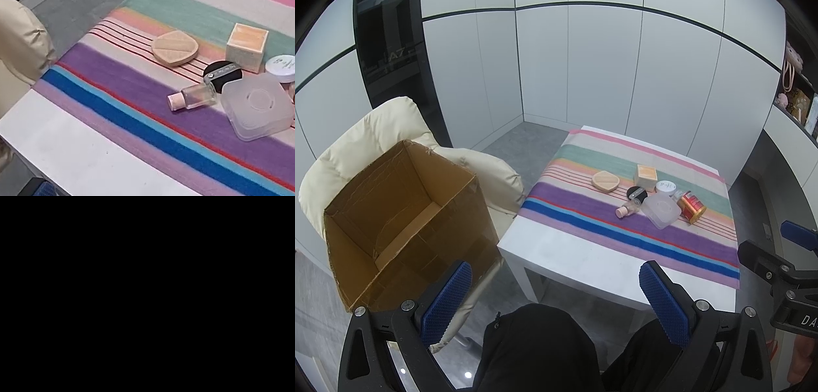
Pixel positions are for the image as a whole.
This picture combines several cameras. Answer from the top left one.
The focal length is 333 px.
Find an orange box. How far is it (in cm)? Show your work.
Position in the image: (248, 41)
Endpoints: (242, 67), (251, 27)
Apparent span = √((251 - 242)² + (67 - 27)²) = 41 px
Actual span ≈ 6.1 cm
Distance from the camera = focal length · actual span / apparent span = 333 · 6.1 / 41 = 49.5 cm
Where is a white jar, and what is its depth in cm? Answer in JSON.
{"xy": [284, 67], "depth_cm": 45.3}
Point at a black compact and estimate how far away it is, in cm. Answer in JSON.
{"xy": [222, 74], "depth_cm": 46.0}
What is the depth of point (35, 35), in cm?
47.9
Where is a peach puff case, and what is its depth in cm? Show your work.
Position in the image: (173, 49)
Endpoints: (155, 57), (195, 39)
Apparent span = √((195 - 155)² + (57 - 39)²) = 44 px
Actual span ≈ 6.8 cm
Distance from the camera = focal length · actual span / apparent span = 333 · 6.8 / 44 = 51.5 cm
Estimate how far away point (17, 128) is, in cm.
41.8
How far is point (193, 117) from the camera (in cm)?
43.3
